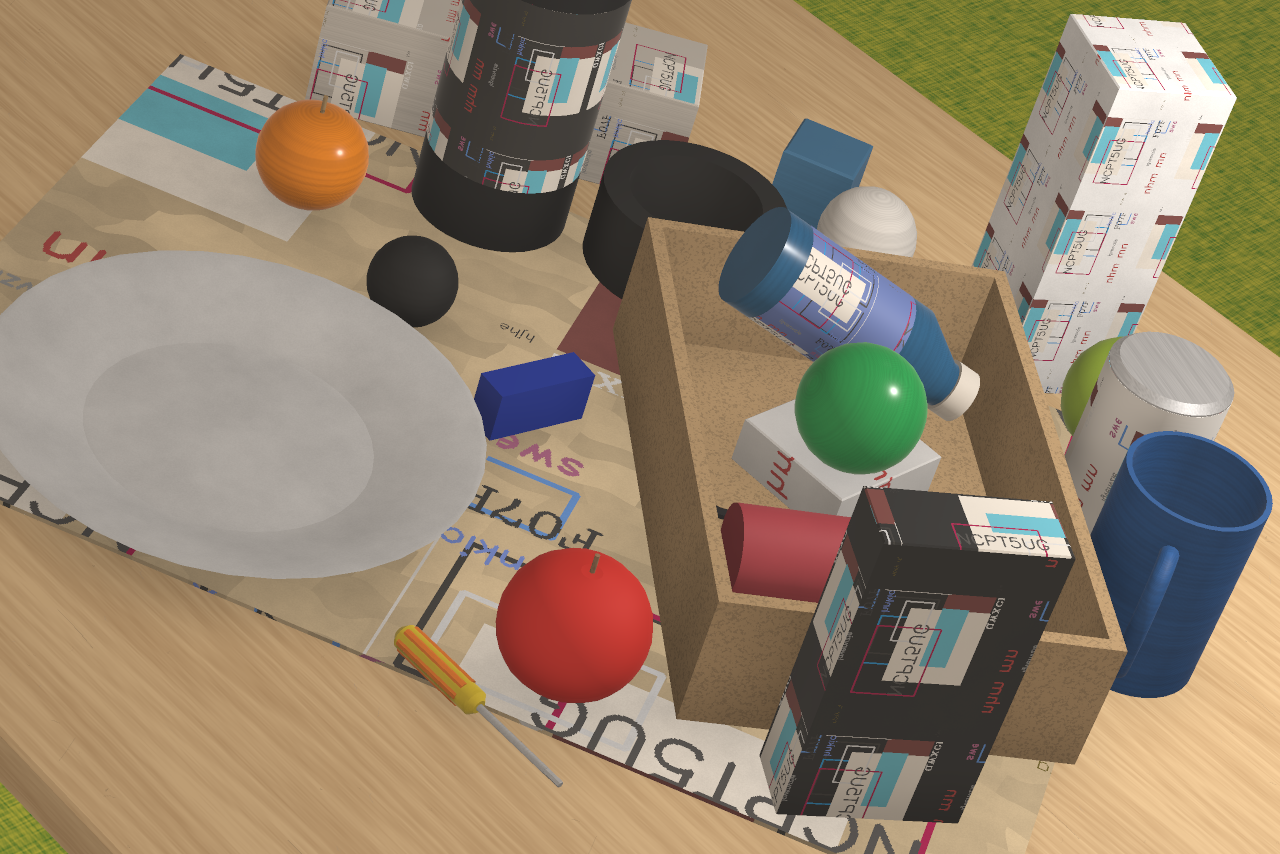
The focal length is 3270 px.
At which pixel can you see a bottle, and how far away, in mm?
[838,305], 1658 mm

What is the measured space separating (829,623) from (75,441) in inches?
14.97

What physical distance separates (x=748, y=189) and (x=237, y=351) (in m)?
0.32

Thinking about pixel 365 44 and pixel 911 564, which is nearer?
pixel 911 564

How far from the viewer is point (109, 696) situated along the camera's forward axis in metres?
1.44

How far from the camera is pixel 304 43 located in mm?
1904

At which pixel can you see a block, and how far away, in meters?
(819,169), 1.863 meters

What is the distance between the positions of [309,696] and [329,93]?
19.03 inches

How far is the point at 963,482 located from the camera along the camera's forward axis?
5.654 feet

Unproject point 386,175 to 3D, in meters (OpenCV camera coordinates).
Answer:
(-0.141, -0.140, 1.815)

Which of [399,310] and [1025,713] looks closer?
[1025,713]

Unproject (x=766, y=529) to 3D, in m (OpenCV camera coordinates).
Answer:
(0.061, 0.049, 1.575)

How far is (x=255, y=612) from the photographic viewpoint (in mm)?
1512

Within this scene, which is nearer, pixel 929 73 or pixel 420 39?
pixel 420 39

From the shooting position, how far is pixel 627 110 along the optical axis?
1836 mm

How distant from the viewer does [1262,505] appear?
1.59m

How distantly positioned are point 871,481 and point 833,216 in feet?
0.73

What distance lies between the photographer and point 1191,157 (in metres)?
1.73

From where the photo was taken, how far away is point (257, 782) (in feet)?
4.68
